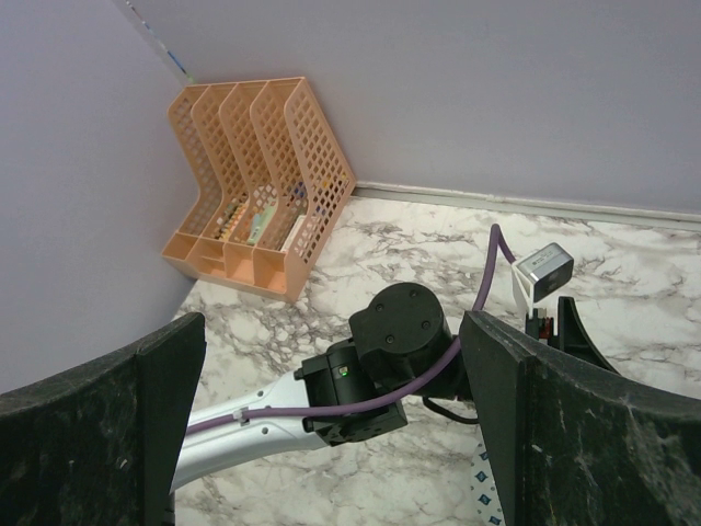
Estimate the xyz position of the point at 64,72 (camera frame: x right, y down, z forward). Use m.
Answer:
(-0.495, -0.330, 0.731)

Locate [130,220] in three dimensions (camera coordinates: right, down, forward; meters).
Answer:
(-0.452, -0.090, 0.874)

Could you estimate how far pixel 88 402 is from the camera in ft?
0.268

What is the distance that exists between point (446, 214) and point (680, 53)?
42.2 cm

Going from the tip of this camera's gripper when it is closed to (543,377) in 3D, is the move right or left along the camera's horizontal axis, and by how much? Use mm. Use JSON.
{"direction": "right", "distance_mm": 46}

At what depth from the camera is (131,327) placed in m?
0.914

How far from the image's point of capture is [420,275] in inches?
30.70

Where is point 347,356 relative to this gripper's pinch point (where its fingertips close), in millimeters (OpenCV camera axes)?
(3, 60, 218)

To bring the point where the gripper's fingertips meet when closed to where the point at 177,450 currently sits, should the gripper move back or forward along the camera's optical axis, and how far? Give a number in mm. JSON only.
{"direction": "back", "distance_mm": 26}

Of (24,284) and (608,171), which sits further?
(24,284)

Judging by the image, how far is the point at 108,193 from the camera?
2.720 feet

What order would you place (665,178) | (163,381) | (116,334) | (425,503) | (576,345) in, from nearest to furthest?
(163,381)
(576,345)
(425,503)
(665,178)
(116,334)

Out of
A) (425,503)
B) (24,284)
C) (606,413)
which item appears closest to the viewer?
(606,413)

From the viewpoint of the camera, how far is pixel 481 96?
2.136 ft

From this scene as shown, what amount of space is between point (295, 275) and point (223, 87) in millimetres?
403

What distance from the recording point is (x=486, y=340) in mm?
122

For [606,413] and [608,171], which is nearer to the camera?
[606,413]

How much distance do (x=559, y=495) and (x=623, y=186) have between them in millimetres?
729

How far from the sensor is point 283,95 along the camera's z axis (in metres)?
0.803

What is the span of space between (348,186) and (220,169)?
285 mm

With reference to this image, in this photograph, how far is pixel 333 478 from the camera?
0.641m

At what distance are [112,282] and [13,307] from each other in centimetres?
17.0

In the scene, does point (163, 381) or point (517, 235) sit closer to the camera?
point (163, 381)

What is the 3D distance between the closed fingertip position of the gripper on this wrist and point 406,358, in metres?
0.166

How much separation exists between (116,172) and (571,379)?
0.926 metres

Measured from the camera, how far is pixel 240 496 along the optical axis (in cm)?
67.6

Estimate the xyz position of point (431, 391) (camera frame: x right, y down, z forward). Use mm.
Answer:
(61, 99, 335)
